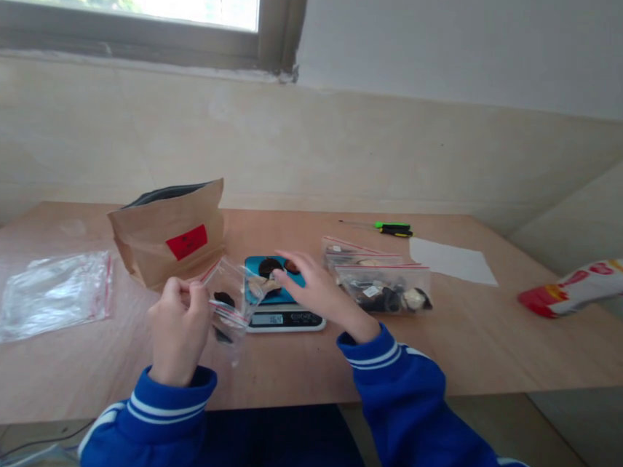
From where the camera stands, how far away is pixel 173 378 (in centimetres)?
19.5

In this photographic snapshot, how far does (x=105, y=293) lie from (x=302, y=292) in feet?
1.09

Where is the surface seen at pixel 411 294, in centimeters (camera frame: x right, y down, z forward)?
(16.1, 13.4, 41.9)

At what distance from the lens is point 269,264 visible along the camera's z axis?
434 mm

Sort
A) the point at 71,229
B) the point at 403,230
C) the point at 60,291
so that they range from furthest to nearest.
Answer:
the point at 403,230 > the point at 71,229 > the point at 60,291

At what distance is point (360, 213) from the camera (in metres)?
0.69

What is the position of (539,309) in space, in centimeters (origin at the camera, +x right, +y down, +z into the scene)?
(40.2, 18.1, 49.3)

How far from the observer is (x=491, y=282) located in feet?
1.82

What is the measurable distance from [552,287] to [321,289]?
44.6 centimetres

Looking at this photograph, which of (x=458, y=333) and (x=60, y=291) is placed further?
(x=458, y=333)

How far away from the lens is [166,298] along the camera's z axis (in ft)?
0.75

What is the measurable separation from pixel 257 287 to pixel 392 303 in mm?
222

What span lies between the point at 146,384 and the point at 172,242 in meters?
0.21

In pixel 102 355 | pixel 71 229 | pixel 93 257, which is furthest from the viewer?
pixel 71 229

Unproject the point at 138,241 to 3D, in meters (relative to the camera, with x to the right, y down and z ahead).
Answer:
(-0.235, 0.016, 0.286)

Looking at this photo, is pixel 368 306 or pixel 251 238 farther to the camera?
pixel 251 238

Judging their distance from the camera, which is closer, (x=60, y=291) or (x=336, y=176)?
(x=60, y=291)

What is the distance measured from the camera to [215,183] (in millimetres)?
336

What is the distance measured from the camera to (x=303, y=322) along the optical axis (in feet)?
1.23

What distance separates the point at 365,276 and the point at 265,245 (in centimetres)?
21.7

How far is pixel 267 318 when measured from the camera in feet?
1.20

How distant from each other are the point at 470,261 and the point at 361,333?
0.46 metres

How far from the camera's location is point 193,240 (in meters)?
0.35
